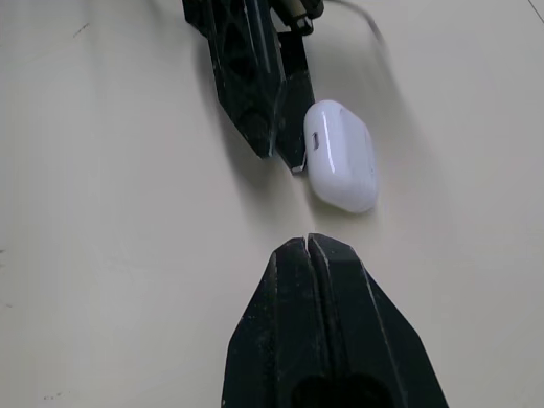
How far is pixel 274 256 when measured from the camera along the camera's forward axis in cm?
8.0

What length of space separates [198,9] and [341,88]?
96 millimetres

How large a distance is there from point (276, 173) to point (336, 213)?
1.45 inches

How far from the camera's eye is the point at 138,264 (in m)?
0.177

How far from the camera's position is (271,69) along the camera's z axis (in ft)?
0.542

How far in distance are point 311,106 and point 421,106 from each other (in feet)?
0.284

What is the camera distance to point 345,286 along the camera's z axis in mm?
71

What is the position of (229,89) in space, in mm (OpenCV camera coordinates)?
(-18, -49, 176)

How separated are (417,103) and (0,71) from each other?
23.8 centimetres

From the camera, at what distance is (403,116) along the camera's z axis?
0.251 meters

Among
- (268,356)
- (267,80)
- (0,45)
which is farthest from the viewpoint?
(0,45)

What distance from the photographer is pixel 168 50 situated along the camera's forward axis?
0.234 metres

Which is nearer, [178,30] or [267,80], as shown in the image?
[267,80]

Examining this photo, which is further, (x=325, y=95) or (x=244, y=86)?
(x=325, y=95)

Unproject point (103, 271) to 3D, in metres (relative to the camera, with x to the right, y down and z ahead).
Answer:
(-0.072, 0.029, 0.174)

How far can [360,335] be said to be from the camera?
0.063 meters

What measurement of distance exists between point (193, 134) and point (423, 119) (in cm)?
14.2

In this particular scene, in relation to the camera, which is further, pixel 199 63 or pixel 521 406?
pixel 199 63

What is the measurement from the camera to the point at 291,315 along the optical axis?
6.6 cm

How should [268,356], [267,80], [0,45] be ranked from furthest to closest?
[0,45], [267,80], [268,356]

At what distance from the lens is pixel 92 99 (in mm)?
211

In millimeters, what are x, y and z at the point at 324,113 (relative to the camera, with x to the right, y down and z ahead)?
(26, -44, 201)
